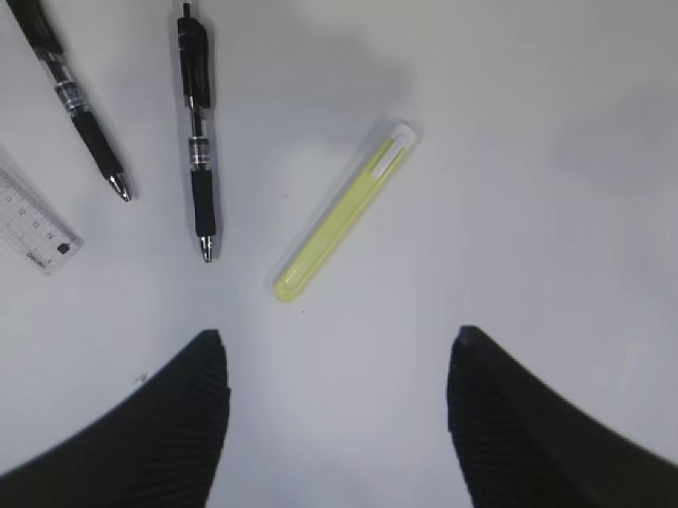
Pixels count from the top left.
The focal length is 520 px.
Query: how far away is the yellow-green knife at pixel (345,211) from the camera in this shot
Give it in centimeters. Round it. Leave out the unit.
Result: 31
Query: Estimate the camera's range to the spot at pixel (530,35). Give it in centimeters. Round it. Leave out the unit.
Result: 31
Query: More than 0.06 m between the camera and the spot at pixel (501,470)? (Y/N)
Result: Y
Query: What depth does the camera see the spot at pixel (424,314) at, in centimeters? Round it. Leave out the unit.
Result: 32
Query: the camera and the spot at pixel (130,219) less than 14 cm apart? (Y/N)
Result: N
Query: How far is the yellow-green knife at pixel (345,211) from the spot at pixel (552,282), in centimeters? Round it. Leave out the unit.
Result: 14
